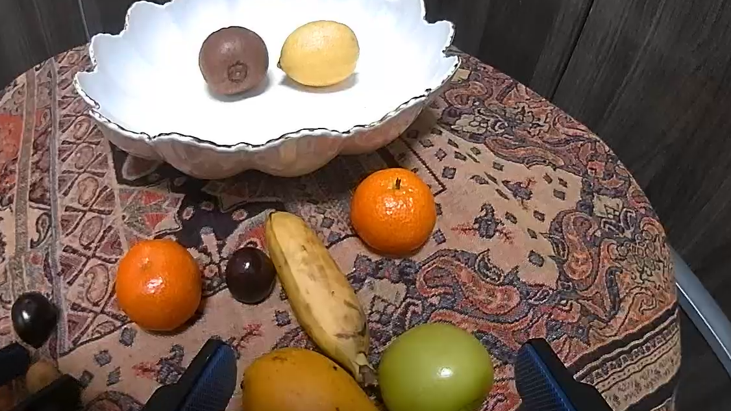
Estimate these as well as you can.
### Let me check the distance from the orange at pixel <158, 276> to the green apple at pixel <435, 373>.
Roughly 13.0cm

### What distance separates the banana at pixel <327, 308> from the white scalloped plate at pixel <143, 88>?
Roughly 24.5cm

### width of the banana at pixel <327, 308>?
Roughly 2.9cm

